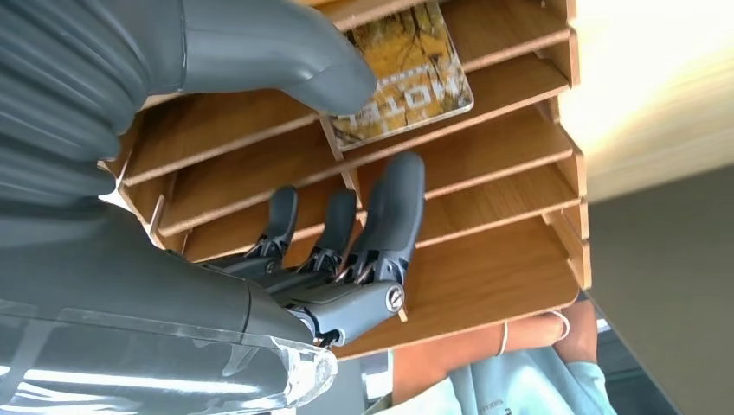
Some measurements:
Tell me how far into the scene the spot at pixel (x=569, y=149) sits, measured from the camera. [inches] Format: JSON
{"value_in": 7.0}
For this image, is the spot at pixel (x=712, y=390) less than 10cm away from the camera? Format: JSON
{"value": false}
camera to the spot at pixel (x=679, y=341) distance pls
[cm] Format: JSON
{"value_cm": 22.5}
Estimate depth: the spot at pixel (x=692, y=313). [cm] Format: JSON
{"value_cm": 23.4}
